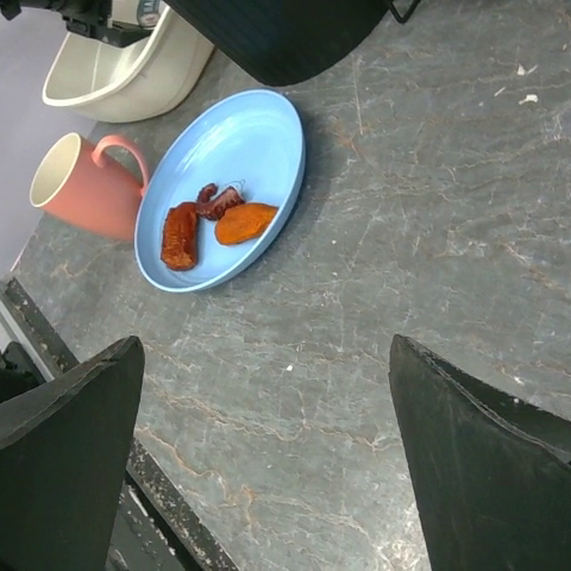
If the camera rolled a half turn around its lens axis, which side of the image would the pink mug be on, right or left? right
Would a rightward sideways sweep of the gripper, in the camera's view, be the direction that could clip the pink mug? no
